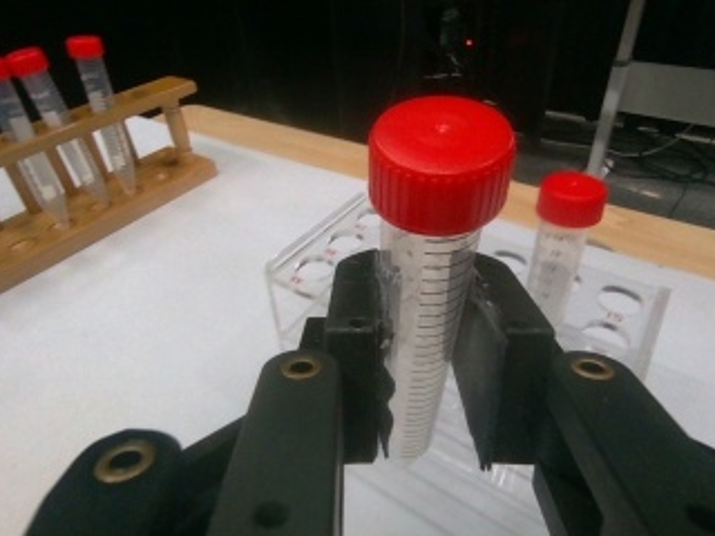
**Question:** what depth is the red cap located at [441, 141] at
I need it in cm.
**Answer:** Roughly 5.5 cm

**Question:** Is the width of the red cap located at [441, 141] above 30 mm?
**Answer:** No

